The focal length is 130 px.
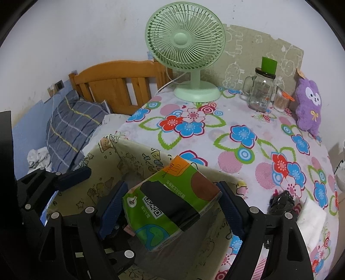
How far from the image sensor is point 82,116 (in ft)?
2.314

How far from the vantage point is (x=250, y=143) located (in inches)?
10.97

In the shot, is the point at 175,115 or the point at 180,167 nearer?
the point at 180,167

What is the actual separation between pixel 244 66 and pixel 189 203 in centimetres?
54.4

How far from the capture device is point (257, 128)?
1.027ft

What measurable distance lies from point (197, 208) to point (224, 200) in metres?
0.022

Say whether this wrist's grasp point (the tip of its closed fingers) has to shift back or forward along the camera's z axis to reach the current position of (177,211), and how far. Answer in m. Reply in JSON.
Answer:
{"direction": "back", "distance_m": 0.043}

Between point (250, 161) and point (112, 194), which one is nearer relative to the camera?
point (112, 194)

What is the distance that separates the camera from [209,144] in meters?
0.288

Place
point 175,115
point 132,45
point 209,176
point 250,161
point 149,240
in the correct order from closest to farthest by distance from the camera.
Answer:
point 149,240 → point 209,176 → point 250,161 → point 175,115 → point 132,45

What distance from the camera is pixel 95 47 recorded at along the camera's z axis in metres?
0.548

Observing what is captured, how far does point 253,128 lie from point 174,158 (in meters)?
0.301

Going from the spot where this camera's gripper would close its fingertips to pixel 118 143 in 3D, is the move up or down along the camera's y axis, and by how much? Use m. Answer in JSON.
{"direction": "up", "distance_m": 0.043}

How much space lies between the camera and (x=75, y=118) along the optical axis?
70.3 cm

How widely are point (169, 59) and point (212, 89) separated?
20.4 cm

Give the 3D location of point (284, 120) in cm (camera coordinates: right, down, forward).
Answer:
(39.8, -9.7, 33.4)

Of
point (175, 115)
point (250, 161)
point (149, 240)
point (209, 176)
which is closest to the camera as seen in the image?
point (149, 240)

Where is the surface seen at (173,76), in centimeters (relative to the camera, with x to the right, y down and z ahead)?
(1.2, -33.6, 56.5)

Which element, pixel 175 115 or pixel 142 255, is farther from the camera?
pixel 175 115

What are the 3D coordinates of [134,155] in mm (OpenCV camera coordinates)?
(-50, 10, 174)

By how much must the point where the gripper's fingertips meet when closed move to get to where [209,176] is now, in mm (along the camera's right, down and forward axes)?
(39, -6, 4)

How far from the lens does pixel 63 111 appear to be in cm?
73.9

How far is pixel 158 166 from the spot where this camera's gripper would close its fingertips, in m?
0.041

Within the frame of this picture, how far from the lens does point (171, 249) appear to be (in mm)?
145

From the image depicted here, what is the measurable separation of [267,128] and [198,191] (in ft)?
1.150

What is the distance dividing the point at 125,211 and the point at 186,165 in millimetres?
65

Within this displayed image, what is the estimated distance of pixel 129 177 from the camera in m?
0.227
